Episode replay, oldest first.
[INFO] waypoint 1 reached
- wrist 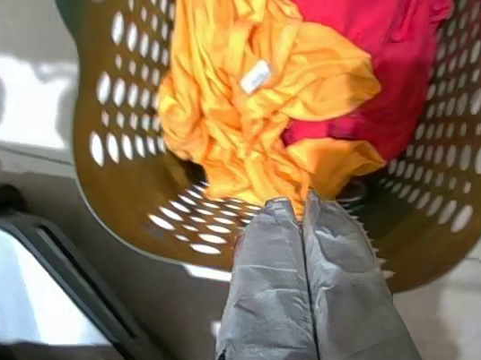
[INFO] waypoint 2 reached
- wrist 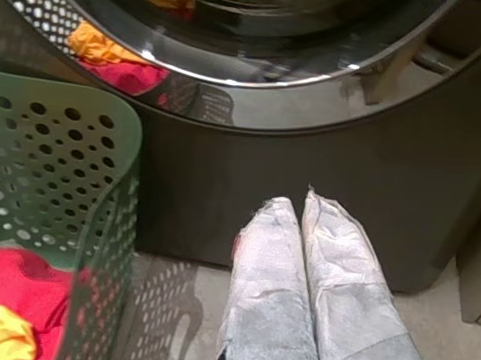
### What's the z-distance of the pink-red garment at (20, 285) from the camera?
637 mm

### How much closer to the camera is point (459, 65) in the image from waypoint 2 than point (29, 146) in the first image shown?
144 mm

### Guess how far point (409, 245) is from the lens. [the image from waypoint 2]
756 mm

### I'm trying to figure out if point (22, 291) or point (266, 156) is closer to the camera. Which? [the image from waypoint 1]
point (22, 291)

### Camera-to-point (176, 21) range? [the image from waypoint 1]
488 mm

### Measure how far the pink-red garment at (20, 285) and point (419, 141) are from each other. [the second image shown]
465 mm

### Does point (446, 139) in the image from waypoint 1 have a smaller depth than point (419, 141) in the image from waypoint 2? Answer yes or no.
yes

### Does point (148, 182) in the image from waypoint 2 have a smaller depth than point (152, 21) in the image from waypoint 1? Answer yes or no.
no

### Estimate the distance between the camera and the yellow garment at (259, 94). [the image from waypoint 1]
494 mm

